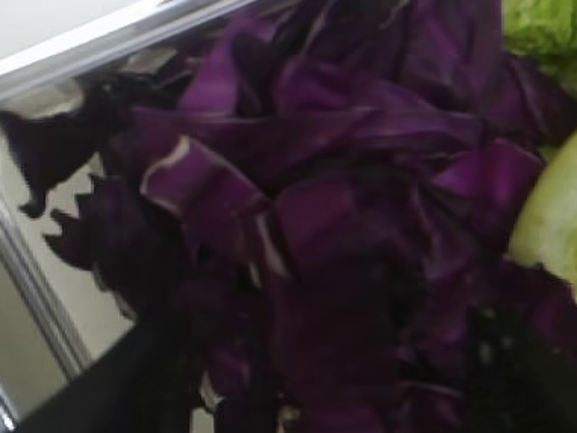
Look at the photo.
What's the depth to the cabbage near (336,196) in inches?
Roughly 5.4 inches.
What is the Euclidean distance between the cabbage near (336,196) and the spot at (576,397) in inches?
Roughly 2.5 inches.
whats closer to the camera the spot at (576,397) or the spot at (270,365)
The spot at (576,397).
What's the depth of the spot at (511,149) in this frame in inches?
Roughly 6.3 inches.
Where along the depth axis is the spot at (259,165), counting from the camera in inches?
Roughly 5.8 inches.
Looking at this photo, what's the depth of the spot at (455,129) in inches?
Roughly 6.1 inches.
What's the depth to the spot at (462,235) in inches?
Roughly 6.6 inches.
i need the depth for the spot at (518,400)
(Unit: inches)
Roughly 3.6 inches.
